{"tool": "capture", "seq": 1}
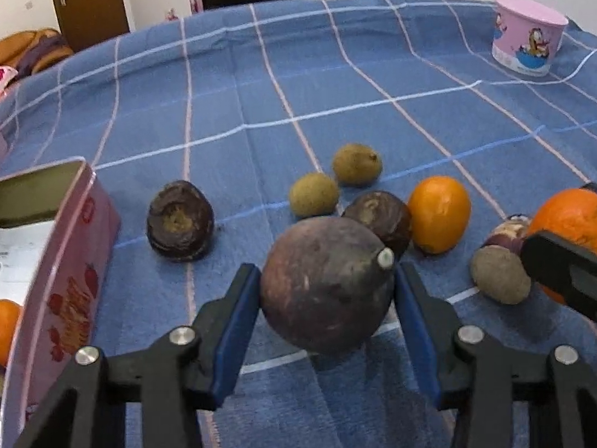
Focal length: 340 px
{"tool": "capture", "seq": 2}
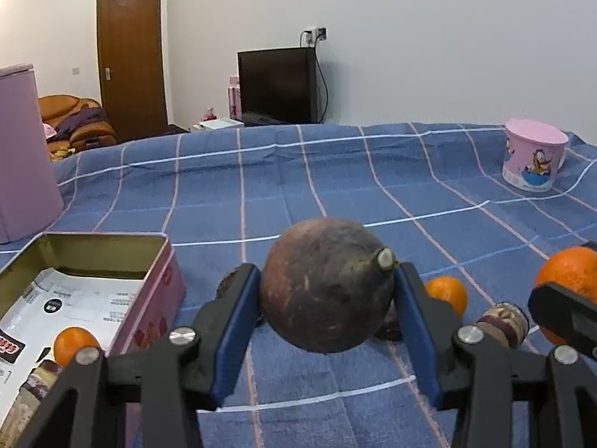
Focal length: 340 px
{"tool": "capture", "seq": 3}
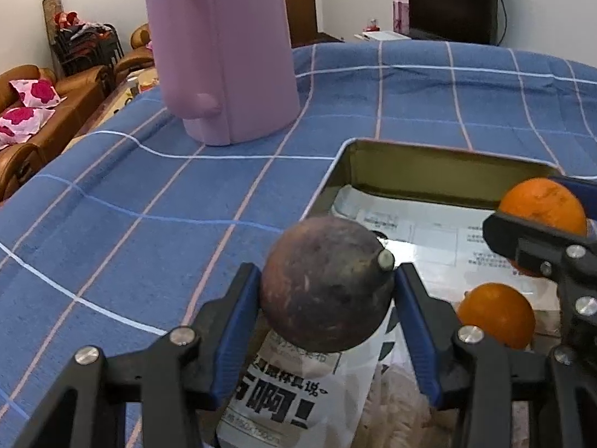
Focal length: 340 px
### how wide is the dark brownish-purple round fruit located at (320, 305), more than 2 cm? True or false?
True

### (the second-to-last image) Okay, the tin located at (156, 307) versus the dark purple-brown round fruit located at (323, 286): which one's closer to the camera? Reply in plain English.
The dark purple-brown round fruit is the nearer one.

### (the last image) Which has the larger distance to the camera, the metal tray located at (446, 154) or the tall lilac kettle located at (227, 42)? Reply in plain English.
The tall lilac kettle is more distant.

